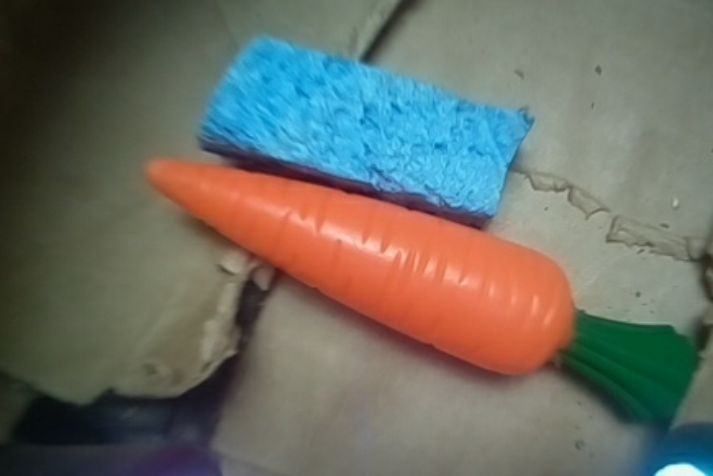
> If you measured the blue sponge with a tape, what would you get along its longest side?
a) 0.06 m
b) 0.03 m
a
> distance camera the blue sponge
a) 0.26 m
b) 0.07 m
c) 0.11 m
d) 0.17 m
c
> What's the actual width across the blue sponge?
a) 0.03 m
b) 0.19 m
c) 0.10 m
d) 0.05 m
a
